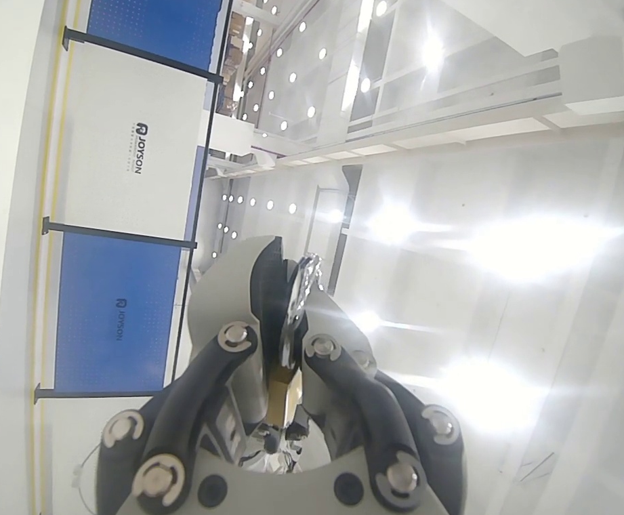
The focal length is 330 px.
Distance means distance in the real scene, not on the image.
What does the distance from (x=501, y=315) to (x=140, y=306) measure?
3.954m

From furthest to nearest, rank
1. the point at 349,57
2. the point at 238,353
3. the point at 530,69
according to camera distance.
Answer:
the point at 349,57, the point at 530,69, the point at 238,353

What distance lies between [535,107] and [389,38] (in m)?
2.296

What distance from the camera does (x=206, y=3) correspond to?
99.64 inches

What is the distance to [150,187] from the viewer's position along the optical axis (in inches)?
104.59

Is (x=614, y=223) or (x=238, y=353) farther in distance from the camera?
(x=614, y=223)

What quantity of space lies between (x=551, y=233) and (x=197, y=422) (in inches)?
176.35

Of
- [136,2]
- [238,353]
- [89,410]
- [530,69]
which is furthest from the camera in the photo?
[530,69]

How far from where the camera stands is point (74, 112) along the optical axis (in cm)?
231.6

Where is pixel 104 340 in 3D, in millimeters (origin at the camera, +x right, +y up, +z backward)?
(-1871, -746, -2750)

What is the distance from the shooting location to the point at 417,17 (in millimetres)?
4444

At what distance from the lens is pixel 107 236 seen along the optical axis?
258.5 centimetres

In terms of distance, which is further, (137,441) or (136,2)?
(136,2)

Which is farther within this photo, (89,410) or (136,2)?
(89,410)

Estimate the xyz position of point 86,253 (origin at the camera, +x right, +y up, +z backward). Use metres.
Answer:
(-1.869, 0.033, -2.544)

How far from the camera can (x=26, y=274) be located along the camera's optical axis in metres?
2.304

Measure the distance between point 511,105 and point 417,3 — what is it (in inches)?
74.74

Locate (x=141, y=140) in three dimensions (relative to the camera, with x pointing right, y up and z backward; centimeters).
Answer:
(-138.7, 95.2, -255.5)

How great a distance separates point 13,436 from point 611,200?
19.235ft

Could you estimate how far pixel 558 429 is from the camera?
132.60 inches

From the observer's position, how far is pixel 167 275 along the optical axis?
9.442 ft

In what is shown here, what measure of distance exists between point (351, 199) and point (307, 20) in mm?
2949

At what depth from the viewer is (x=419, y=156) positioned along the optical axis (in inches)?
187.96
